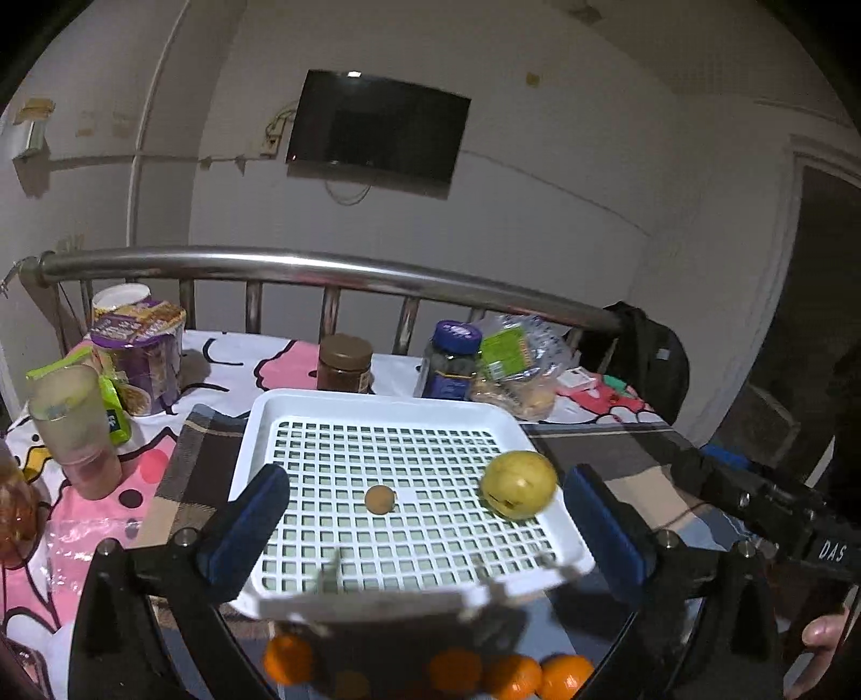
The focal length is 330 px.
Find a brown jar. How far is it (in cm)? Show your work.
Pixel: (345, 356)
Edge pixels: (318, 360), (370, 365)
Apparent size = sqrt((370 - 318)^2 + (365 - 360)^2) = 52 px
True size: about 6.8 cm
Distance from the camera = focal length * true size / apparent size = 330 * 6.8 / 52 = 43.2 cm
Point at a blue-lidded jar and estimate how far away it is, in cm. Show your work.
Pixel: (450, 365)
Edge pixels: (441, 398), (460, 322)
Apparent size = sqrt((460 - 441)^2 + (398 - 322)^2) = 78 px
True size: about 10.3 cm
Distance from the camera = focal length * true size / apparent size = 330 * 10.3 / 78 = 43.6 cm
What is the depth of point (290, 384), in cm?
43.4
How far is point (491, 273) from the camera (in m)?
1.693
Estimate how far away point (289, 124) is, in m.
1.090
